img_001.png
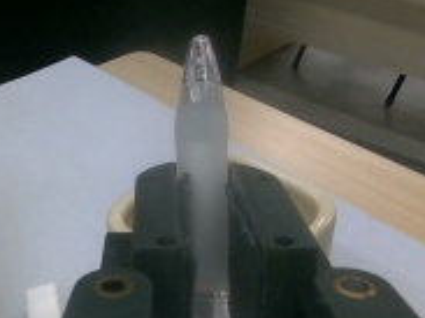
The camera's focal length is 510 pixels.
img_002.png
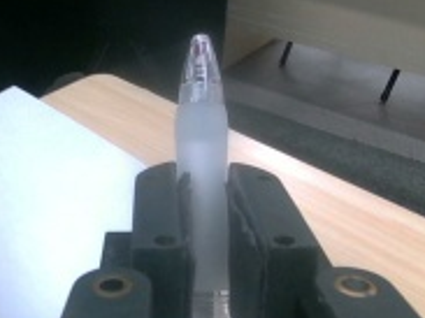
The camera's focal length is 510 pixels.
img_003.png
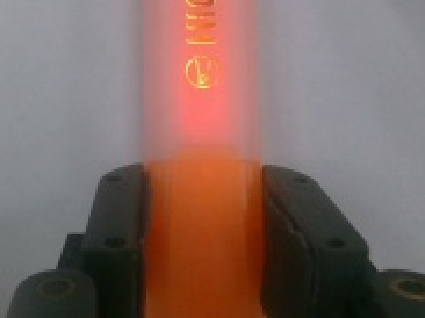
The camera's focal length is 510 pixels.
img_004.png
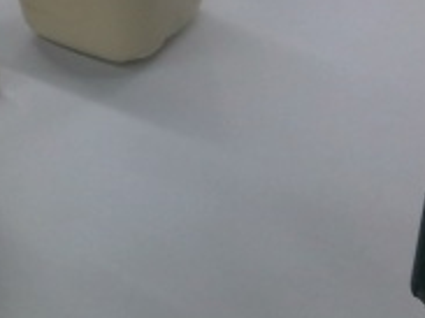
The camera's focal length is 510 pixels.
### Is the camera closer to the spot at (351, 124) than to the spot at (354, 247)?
no

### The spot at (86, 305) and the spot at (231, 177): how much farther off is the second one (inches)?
approximately 1.7in

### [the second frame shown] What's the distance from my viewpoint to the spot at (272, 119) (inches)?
approximately 66.9in

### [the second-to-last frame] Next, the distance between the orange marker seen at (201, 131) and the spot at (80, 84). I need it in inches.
approximately 1.8in

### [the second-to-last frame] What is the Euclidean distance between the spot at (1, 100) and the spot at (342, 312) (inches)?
approximately 3.5in

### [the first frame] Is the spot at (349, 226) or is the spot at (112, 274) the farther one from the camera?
the spot at (349, 226)

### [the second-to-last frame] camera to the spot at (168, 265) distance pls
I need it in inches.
approximately 3.2in

